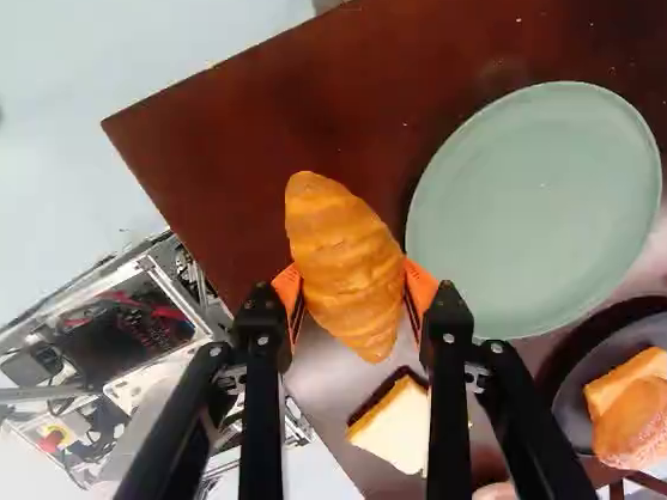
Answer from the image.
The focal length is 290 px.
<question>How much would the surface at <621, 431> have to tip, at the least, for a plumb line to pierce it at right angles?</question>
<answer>roughly 84 deg</answer>
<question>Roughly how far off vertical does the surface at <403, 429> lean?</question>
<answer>roughly 89 deg</answer>
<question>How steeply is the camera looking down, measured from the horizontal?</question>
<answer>roughly 66 deg</answer>
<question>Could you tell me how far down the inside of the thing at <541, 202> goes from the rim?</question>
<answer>roughly 1.3 centimetres</answer>
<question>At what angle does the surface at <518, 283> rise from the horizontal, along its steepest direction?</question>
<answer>roughly 2 deg</answer>
